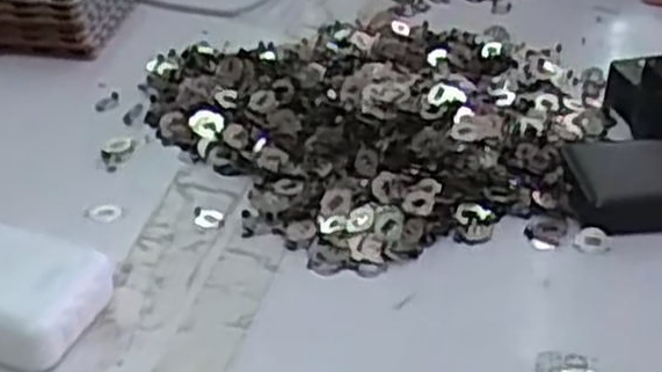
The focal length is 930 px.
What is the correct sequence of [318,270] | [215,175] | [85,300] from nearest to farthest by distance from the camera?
[85,300] < [318,270] < [215,175]

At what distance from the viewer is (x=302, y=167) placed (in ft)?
1.957

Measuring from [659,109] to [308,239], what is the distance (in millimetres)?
271

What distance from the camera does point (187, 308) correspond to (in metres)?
0.510

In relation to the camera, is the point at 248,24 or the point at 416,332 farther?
the point at 248,24

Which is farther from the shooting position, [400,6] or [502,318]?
[400,6]

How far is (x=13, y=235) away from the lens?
507 millimetres

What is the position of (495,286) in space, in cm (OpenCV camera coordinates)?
(9.4, 5.7, 52.3)

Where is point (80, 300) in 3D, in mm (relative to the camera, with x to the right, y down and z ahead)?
(-125, 57, 481)

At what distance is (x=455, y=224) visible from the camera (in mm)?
561

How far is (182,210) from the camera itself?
58.3 cm

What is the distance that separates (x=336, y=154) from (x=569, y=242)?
0.158 meters

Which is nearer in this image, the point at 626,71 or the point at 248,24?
the point at 626,71

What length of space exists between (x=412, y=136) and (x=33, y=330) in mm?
262

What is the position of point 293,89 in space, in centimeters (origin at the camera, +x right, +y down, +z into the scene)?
(-2.6, -6.7, 64.5)

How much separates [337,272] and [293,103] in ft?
0.490

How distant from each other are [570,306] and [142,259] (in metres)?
0.245

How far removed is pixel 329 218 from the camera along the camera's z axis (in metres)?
0.559

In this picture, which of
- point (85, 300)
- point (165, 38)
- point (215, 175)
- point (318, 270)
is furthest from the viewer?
point (165, 38)

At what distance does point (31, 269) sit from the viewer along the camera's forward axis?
481 millimetres

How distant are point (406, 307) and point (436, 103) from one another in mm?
168

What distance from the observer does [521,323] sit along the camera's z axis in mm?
495

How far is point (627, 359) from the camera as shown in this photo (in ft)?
1.534
